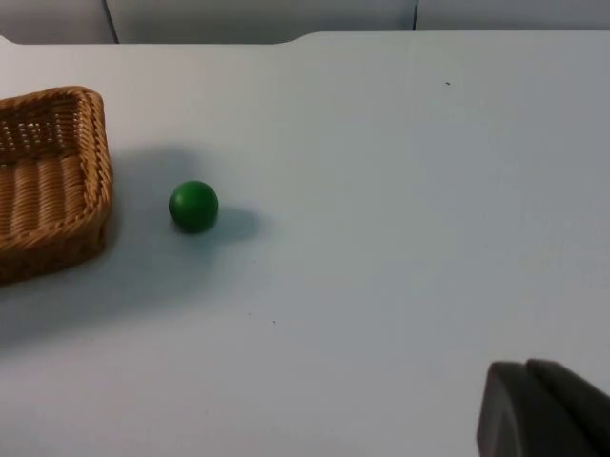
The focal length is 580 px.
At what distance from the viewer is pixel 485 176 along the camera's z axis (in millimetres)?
566

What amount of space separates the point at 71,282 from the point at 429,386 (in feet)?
1.00

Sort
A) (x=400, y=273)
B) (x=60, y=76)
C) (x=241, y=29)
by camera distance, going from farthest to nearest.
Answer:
1. (x=241, y=29)
2. (x=60, y=76)
3. (x=400, y=273)

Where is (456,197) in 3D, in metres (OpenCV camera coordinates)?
(0.143, -0.045, 0.549)

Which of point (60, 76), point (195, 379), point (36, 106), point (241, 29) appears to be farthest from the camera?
point (241, 29)

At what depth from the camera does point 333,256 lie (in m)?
0.51

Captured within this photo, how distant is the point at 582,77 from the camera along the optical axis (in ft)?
2.20

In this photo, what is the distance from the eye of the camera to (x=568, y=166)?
0.57 m

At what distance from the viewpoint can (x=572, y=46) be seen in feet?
2.34

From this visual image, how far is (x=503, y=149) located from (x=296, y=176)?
0.693 ft

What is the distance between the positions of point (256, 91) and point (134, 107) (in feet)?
0.46

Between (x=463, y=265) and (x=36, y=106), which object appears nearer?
(x=463, y=265)

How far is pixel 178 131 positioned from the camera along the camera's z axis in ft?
2.06

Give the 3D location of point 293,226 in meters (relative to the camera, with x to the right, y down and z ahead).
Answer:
(-0.010, -0.018, 0.532)

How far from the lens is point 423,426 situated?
40.2cm

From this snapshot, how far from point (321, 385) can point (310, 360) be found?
2.2 cm

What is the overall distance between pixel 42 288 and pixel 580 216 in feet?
1.55

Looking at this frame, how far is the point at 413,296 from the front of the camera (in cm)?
47.5

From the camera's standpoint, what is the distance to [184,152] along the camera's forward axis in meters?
0.61

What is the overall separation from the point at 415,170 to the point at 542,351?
0.22m

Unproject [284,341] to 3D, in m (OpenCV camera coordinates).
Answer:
(-0.015, 0.075, 0.451)

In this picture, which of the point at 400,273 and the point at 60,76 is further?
the point at 60,76

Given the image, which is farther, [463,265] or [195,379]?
[463,265]
